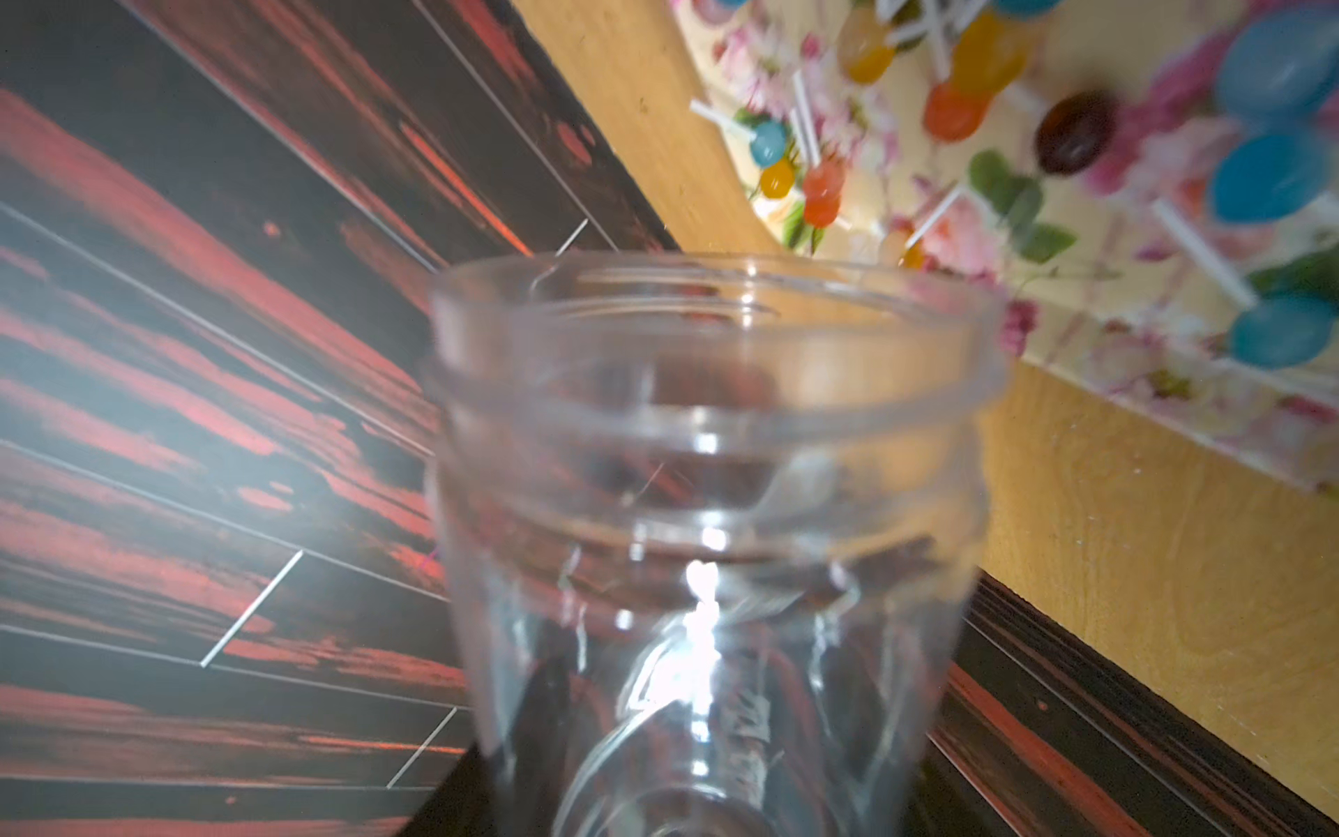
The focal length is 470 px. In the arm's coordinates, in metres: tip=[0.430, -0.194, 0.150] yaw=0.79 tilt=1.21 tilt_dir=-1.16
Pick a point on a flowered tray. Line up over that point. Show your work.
Flowered tray: at (1118, 315)
Going straight down, the gripper lands at: (1123, 200)
Offset right in the image ≈ 0.025 m
Offset up in the image ≈ -0.023 m
Image right, in the arm's axes = (cos(yaw), sin(yaw)) = (cos(0.79), sin(0.79)) = (0.704, 0.710)
Image up, in the arm's axes = (-sin(yaw), cos(yaw)) = (-0.710, 0.704)
Move = offset right * image right + offset up * image up = 0.025 * (0.704, 0.710) + (-0.023) * (-0.710, 0.704) = (0.034, 0.002) m
Goal = tip + move = (0.430, -0.194) + (0.034, 0.002) = (0.464, -0.192) m
Distance to move = sqrt(0.034^2 + 0.002^2) = 0.034 m
Lined up to begin with (within 0.02 m)? 0.034 >= 0.02, so no
